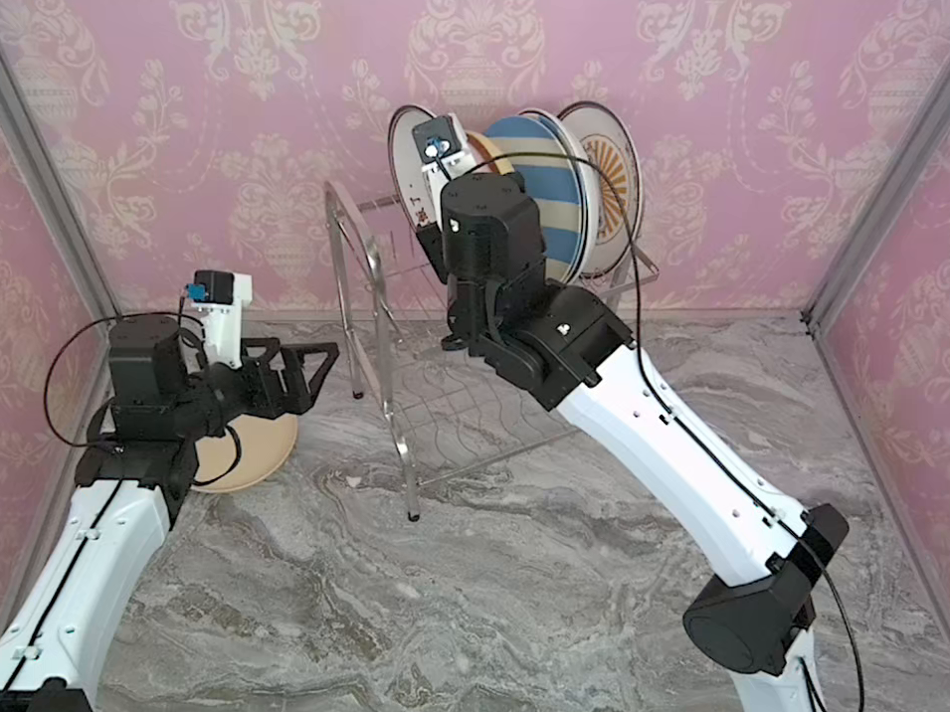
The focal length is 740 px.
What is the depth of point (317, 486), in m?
1.03
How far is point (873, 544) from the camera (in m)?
0.97
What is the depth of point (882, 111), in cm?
98.3
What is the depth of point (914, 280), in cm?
104.2
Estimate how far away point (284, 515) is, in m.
1.00
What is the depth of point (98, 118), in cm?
99.8
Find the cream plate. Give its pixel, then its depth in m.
(238, 456), 0.735 m
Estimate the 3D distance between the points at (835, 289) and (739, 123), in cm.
37.0
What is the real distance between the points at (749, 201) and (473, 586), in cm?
69.3
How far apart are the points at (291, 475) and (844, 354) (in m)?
0.91
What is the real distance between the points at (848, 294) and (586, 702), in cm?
79.6
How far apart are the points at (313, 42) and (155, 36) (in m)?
0.20
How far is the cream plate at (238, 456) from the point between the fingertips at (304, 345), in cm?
14.3
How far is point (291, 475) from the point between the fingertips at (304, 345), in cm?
29.9
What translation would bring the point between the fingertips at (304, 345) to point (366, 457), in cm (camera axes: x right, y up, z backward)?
4.6, -14.7, -25.8
